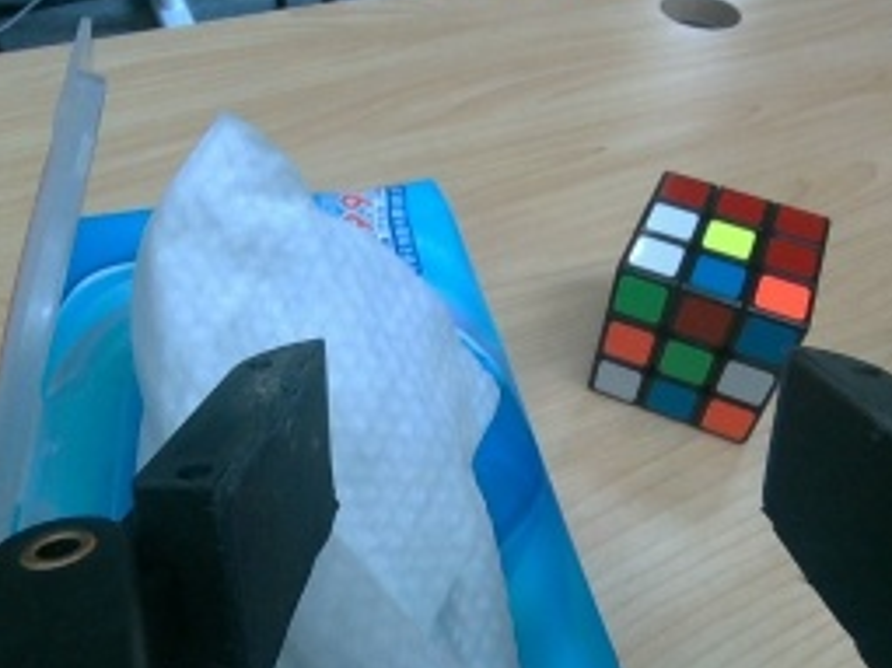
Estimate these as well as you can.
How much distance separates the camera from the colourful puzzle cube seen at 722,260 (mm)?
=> Depth: 225 mm.
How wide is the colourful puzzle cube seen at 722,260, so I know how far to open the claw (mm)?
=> It's about 55 mm across.
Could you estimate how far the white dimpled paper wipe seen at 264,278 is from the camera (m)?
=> Approximately 0.143 m.
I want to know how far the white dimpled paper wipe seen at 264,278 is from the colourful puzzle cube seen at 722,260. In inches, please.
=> It's about 5.5 in.
